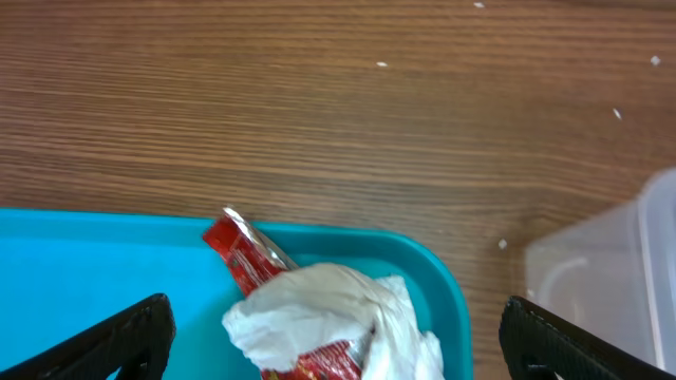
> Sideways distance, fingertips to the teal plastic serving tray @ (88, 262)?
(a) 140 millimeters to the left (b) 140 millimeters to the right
a
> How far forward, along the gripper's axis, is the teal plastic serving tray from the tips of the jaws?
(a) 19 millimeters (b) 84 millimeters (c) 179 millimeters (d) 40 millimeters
b
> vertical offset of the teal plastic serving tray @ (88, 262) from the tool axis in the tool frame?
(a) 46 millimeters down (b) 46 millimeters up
a
